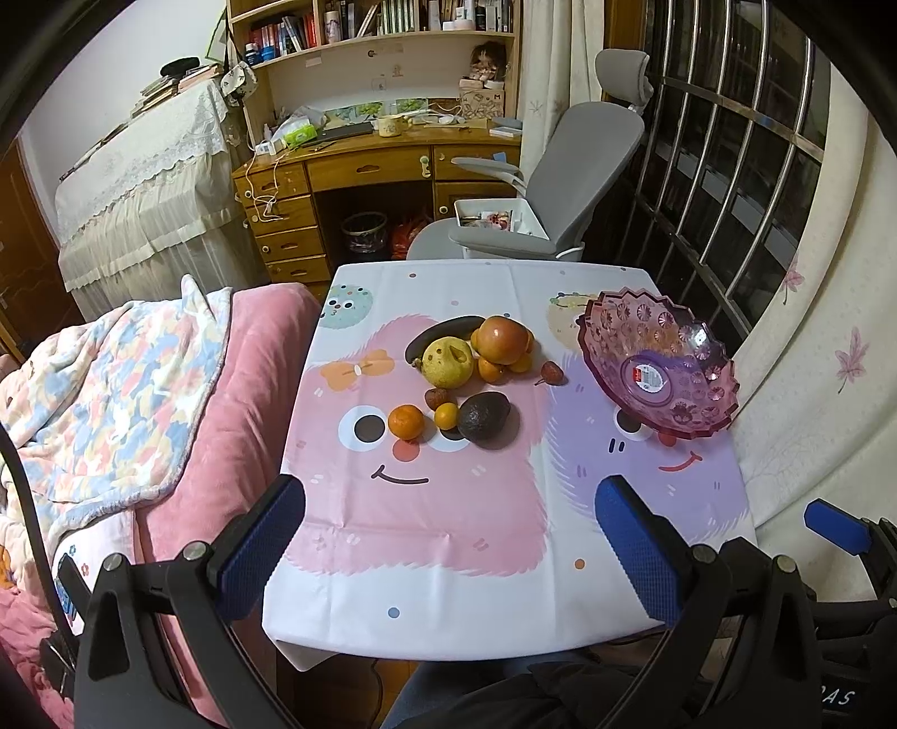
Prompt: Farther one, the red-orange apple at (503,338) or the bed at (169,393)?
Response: the bed

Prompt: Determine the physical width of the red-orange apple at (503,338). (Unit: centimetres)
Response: 6.8 centimetres

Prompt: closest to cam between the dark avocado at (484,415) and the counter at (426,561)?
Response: the counter

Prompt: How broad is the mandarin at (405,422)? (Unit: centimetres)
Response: 4.5 centimetres

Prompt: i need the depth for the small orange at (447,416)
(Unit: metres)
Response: 0.424 metres

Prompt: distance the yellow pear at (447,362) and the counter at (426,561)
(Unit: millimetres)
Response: 240 millimetres

